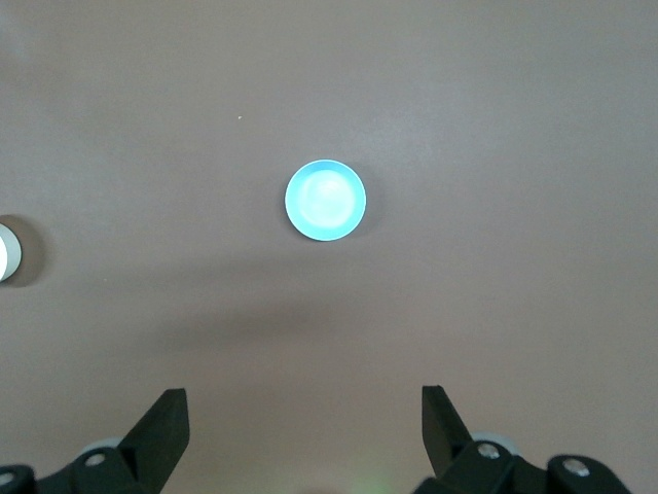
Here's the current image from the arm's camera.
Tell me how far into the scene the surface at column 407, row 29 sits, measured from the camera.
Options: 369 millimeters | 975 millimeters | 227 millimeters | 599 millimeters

599 millimeters

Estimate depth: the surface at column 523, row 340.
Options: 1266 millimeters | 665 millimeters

665 millimeters

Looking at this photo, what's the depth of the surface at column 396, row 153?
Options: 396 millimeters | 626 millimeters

626 millimeters

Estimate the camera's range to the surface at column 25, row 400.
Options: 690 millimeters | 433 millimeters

690 millimeters

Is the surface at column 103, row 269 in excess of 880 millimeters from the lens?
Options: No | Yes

No

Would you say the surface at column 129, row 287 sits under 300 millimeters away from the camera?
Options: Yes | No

No

